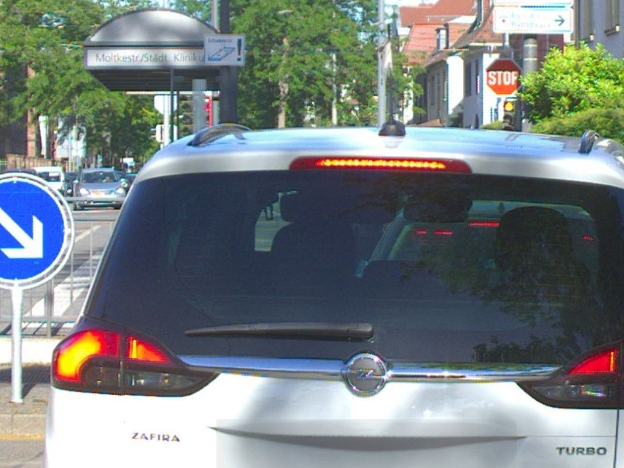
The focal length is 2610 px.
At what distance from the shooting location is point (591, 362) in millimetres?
6223

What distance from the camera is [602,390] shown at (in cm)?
627

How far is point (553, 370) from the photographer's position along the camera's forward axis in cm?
618

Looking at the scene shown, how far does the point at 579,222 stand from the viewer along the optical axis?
6.40m

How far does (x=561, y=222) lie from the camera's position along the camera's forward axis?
642 centimetres

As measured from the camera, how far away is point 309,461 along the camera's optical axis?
639 cm

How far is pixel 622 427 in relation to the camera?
6208 millimetres

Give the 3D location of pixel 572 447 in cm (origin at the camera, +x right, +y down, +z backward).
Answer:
(62, 50, -619)

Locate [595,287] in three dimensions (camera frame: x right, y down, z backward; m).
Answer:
(0.69, 0.13, -6.33)

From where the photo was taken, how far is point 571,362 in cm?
622

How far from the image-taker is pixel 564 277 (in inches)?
248

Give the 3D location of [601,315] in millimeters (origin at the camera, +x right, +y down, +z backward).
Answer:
(700, 195, -6308)
